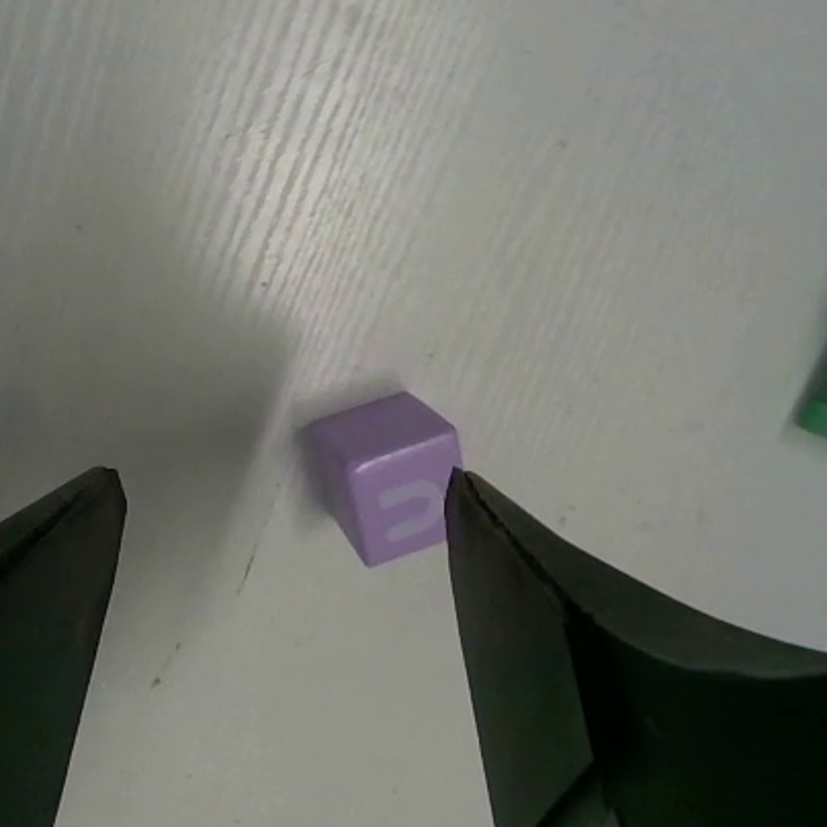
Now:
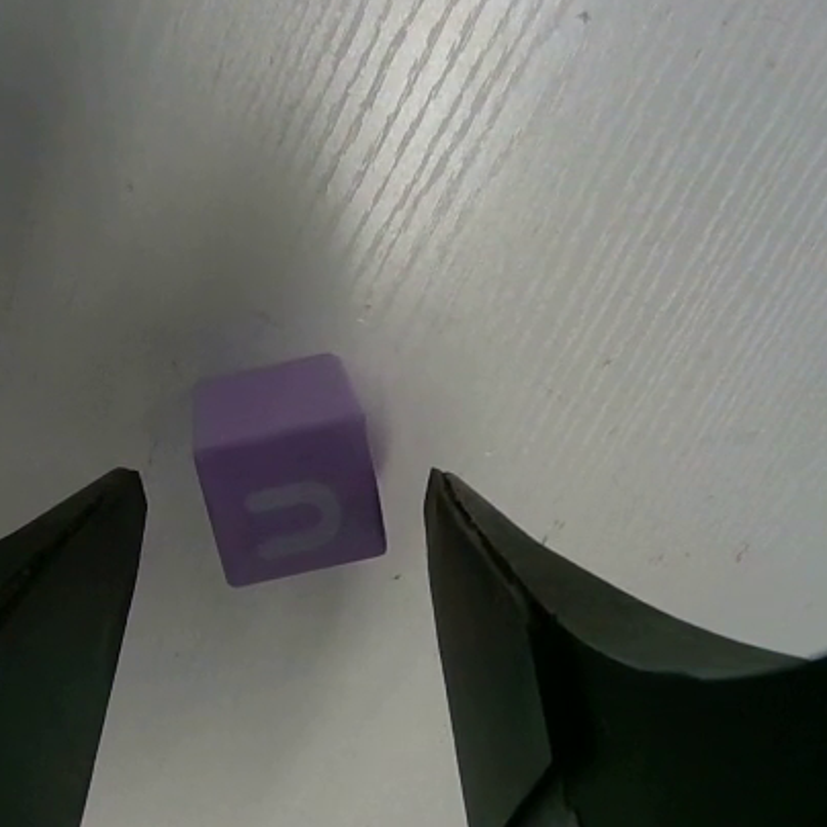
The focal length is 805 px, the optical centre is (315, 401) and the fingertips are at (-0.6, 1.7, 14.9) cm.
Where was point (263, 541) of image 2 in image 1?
[389, 527]
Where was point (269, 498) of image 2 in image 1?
[395, 494]
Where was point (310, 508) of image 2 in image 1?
[422, 500]
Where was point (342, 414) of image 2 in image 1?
[442, 430]
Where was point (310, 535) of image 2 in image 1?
[420, 521]
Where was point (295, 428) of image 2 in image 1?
[411, 442]
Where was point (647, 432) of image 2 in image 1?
[628, 430]
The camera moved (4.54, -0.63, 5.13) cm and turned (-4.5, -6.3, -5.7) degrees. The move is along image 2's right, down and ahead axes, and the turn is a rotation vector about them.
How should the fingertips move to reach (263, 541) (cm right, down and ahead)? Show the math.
Same point in image 1: (389, 527)
Lens distortion: small
Corrected for the turn = (389, 527) rotated by (4.5, 6.3, 5.7) degrees = (468, 476)
Parallax in x = 468 - 263 = 205 px
Pixels from centre = 468 - 315 = 153 px
Depth = (focal length · move right - pixels from centre · move ahead) / parallax = (805 · 4.54 - 153 · 5.13) / 205 = (3654.7 - 784.89) / 205 = 2869.81 / 205 = 14.0 cm
Right of the camera = (x - centre x) · depth / focal length = (263 - 315) · 14.0 / 805 = -0.9 cm
Down from the camera = (y - centre y) · depth / focal length = (541 - 401) · 14.0 / 805 = 2.4 cm
Offset = (right, down, depth) - fingertips = (-0.9, 2.4, 14.0) - (-0.6, 1.7, 14.9) = (-0.3, 0.7, -0.9) cm
Between the fingers? yes
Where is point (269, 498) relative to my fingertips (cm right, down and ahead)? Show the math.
Same point in image 1: (395, 494)
Lens distortion: small
Corrected for the turn = (395, 494) rotated by (4.5, 6.3, 5.7) degrees = (478, 443)
Parallax in x = 478 - 269 = 209 px
Pixels from centre = 478 - 315 = 163 px
Depth = (focal length · move right - pixels from centre · move ahead) / parallax = (805 · 4.54 - 163 · 5.13) / 209 = (3654.7 - 836.19) / 209 = 2818.51 / 209 = 13.5 cm
Right of the camera = (x - centre x) · depth / focal length = (269 - 315) · 13.5 / 805 = -0.8 cm
Down from the camera = (y - centre y) · depth / focal length = (498 - 401) · 13.5 / 805 = 1.6 cm
Offset = (right, down, depth) - fingertips = (-0.8, 1.6, 13.5) - (-0.6, 1.7, 14.9) = (-0.2, -0.1, -1.4) cm
Between the fingers? maybe
